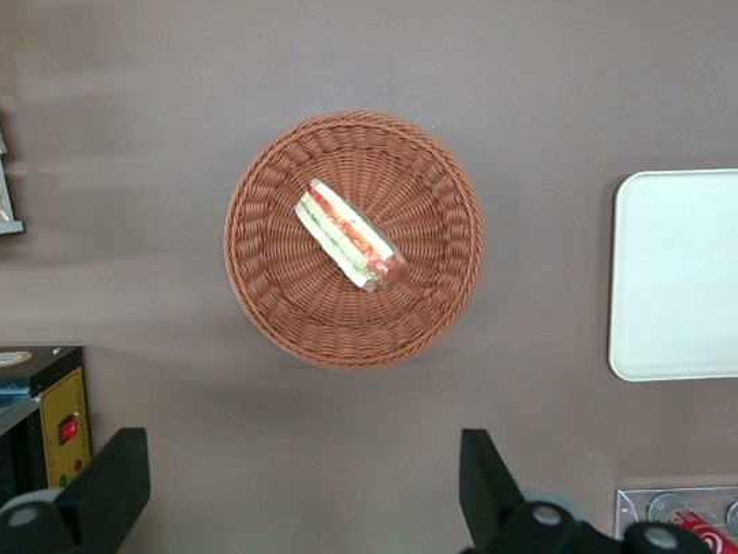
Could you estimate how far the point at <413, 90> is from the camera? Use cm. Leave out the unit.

60.9

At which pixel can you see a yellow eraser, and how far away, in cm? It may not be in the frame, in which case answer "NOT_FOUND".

NOT_FOUND

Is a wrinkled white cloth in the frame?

no

